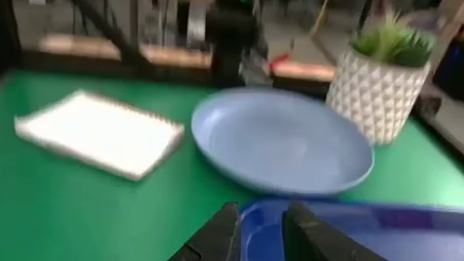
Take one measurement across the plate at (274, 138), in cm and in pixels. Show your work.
Physical size ≈ 24.0 cm
Edges: (192, 129), (373, 155)
Size in the image = sqrt((373 - 192)^2 + (155 - 129)^2) = 183 px
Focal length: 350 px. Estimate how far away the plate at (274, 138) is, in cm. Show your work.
Distance from the camera = focal length * physical size / size in the image = 350 * 24.0 / 183 = 45.9 cm
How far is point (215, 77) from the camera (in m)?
0.615
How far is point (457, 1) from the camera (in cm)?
443.8
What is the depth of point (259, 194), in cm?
40.5
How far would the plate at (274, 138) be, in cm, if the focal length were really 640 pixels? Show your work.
Distance from the camera = focal length * physical size / size in the image = 640 * 24.0 / 183 = 83.9 cm
